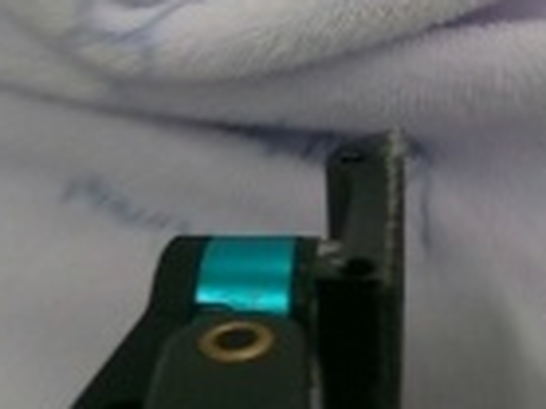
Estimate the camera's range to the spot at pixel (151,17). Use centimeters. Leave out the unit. 12.1
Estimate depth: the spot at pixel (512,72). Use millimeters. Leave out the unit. 108
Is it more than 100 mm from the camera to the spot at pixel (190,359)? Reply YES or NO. NO
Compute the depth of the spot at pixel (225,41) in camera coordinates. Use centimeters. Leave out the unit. 11.5
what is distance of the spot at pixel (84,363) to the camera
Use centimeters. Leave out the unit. 10.6
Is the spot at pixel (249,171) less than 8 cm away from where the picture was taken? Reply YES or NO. NO
